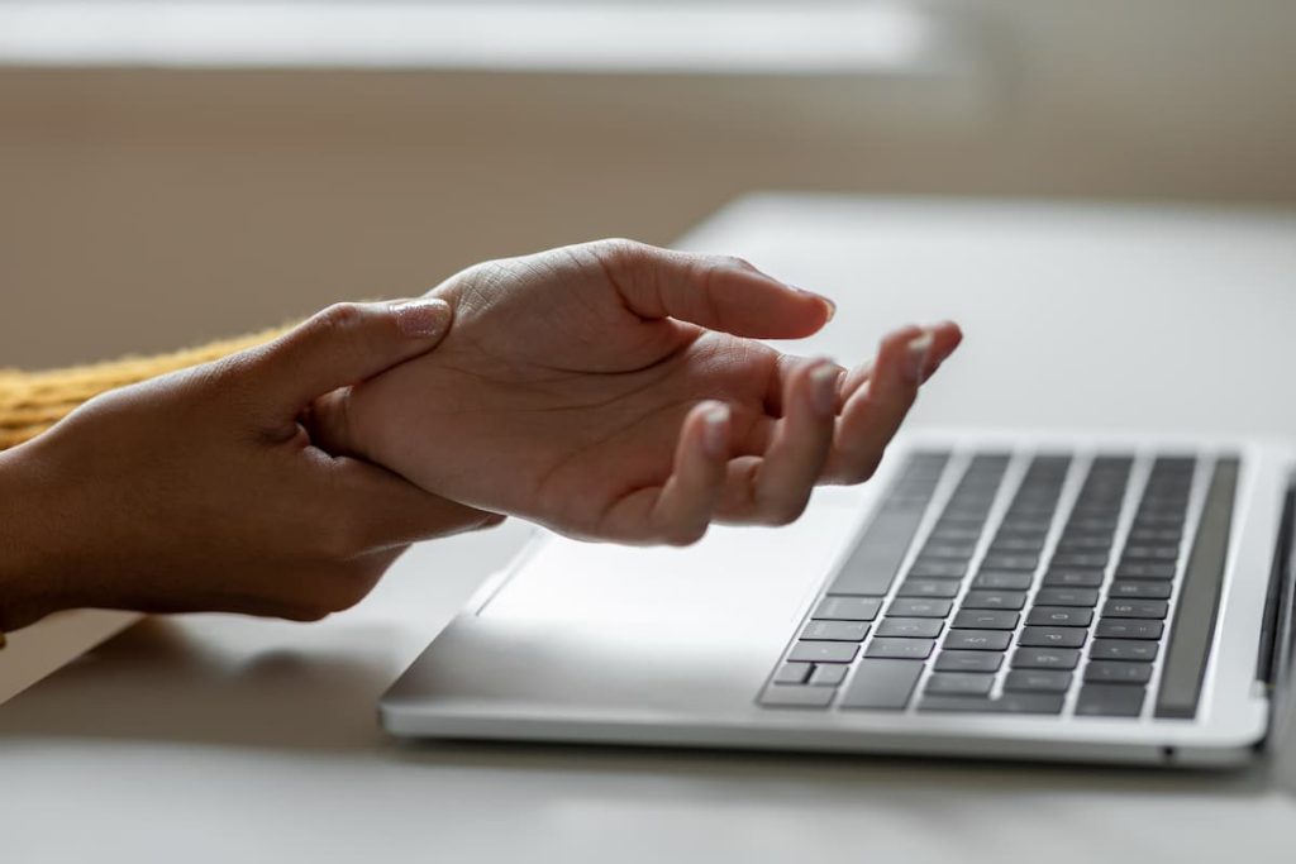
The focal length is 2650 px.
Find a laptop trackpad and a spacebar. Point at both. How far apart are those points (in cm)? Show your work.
Laptop trackpad: at (685, 576), depth ≈ 71.3 cm
Spacebar: at (878, 552), depth ≈ 71.6 cm
Gap in the image plane ≈ 5.3 cm
Depth gap = 71.6 - 71.3 = 0.3 cm
Total distance = √(gap in the image plane² + depth gap²) = √(5.3² + 0.3²) = 5.3 cm
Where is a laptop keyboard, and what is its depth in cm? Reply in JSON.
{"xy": [1023, 592], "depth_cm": 67.2}
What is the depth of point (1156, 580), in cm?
67.9
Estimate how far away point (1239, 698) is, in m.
0.59
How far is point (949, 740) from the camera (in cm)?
58.5
